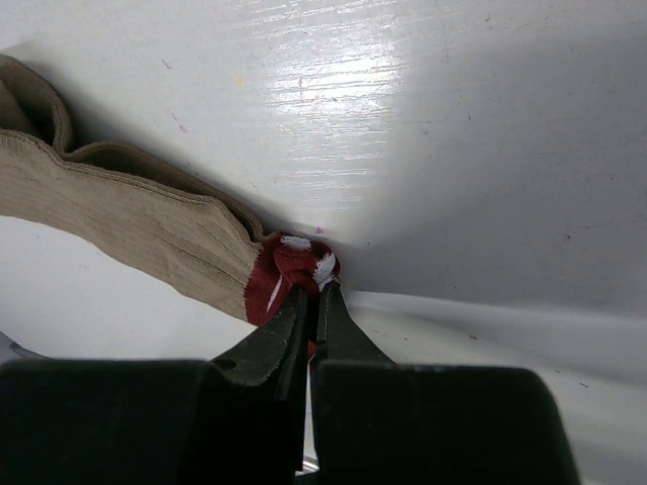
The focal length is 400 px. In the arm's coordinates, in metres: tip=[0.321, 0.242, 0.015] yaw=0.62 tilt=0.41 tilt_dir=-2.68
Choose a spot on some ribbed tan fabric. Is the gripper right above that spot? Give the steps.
Ribbed tan fabric: pixel (149, 214)
Going straight down, the gripper lands at: (323, 278)
Gap right in the image ≈ -0.071 m
Gap up in the image ≈ 0.015 m
Image right, in the arm's axes = (cos(yaw), sin(yaw)) = (cos(0.62), sin(0.62)) = (0.814, 0.581)
Image up, in the arm's axes = (-sin(yaw), cos(yaw)) = (-0.581, 0.814)
Move = gap right × image right + gap up × image up = -0.071 × (0.814, 0.581) + 0.015 × (-0.581, 0.814) = (-0.067, -0.029) m
New position = tip + move = (0.321, 0.242) + (-0.067, -0.029) = (0.254, 0.213) m
Length of the move = √((-0.067)² + (-0.029)²) = 0.073 m
Lined up (within 0.02 m)? 0.073 ≥ 0.02, so no
